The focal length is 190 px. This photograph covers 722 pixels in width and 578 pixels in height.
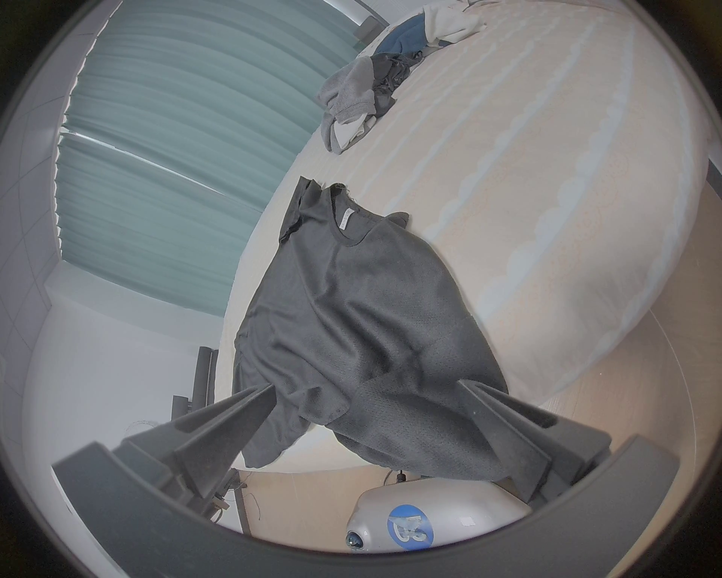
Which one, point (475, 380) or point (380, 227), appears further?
point (380, 227)

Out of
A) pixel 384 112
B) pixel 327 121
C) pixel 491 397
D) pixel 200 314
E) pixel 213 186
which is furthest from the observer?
pixel 200 314

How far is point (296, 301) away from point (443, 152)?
28.3cm

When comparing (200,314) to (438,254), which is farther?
(200,314)

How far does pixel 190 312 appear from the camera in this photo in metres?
1.992

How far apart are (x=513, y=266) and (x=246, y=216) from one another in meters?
1.918

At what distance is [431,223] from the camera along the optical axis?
6.15 inches

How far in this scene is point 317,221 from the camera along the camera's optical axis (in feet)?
1.110

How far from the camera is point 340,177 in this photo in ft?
1.118

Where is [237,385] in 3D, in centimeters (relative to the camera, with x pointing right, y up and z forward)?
(-31.5, -24.7, 41.9)

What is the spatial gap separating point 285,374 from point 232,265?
202.6cm

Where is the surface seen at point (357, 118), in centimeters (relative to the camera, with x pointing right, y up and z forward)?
(-0.5, 33.2, 30.3)

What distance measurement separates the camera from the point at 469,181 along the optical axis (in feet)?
0.446

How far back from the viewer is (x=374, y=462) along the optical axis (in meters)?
0.123

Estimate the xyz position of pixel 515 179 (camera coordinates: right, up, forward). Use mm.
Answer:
(112, 79, 106)

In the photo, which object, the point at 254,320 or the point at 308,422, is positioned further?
the point at 254,320

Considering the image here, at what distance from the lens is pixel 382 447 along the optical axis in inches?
4.18

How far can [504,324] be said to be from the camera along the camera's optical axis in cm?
9.6

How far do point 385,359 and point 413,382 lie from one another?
0.031 m

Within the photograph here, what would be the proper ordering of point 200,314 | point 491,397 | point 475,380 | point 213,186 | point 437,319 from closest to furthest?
point 491,397
point 475,380
point 437,319
point 213,186
point 200,314

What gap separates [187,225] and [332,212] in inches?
75.94

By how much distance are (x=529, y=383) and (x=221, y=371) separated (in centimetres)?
96.9

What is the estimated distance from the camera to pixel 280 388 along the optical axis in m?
0.240
